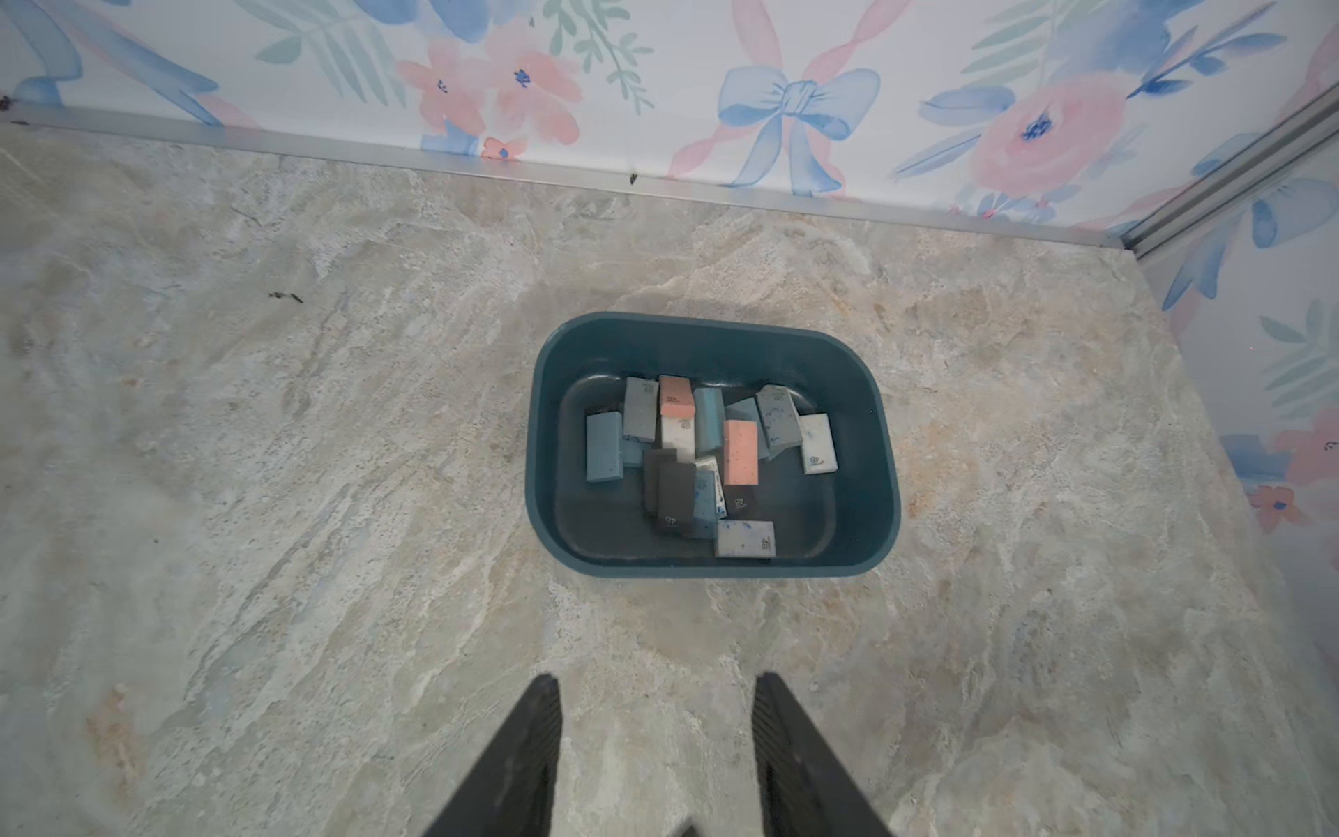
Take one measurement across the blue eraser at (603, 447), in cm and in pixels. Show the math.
True size: about 4.5 cm
Edges: (603, 413), (604, 481)
Apparent size = sqrt((604 - 603)^2 + (481 - 413)^2) = 68 px
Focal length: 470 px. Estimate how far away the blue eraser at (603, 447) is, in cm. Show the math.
Depth = focal length * true size / apparent size = 470 * 4.5 / 68 = 31.1 cm
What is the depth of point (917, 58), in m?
0.396
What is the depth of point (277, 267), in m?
0.354
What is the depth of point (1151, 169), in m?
0.512
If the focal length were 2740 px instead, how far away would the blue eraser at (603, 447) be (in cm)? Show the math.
Depth = focal length * true size / apparent size = 2740 * 4.5 / 68 = 181.3 cm
